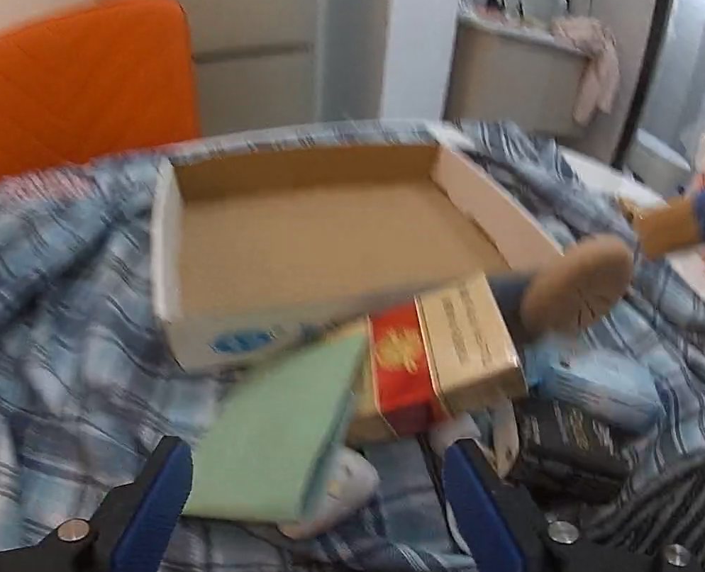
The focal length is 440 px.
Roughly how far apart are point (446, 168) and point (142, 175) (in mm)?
276

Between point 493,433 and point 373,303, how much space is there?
8.7cm

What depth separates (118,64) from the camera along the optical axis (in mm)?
421

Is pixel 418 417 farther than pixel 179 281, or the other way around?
pixel 179 281

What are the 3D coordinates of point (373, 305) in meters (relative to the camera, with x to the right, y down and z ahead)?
(0.011, 0.010, 0.221)

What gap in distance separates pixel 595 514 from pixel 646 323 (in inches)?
6.66

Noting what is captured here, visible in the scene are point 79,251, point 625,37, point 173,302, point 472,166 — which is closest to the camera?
point 173,302

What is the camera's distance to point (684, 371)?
235 mm

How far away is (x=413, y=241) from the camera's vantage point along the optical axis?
321mm

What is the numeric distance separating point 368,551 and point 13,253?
11.20 inches

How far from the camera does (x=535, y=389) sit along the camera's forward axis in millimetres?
199

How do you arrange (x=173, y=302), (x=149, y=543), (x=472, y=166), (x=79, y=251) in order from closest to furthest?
1. (x=149, y=543)
2. (x=173, y=302)
3. (x=79, y=251)
4. (x=472, y=166)

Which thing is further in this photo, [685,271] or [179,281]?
[685,271]

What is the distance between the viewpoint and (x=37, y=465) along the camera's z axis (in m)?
0.157

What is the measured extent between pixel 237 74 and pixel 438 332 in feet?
3.206

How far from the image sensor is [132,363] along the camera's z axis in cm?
20.7

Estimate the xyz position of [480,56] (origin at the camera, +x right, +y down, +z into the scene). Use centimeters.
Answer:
(44.1, -77.8, 128.2)

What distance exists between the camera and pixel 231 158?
33.2 centimetres

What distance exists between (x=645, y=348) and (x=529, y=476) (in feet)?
0.558

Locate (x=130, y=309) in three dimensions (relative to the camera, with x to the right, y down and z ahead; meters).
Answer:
(-0.134, 0.012, 0.241)

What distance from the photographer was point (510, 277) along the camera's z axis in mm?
240

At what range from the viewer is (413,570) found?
0.135 m

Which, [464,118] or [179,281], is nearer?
[179,281]
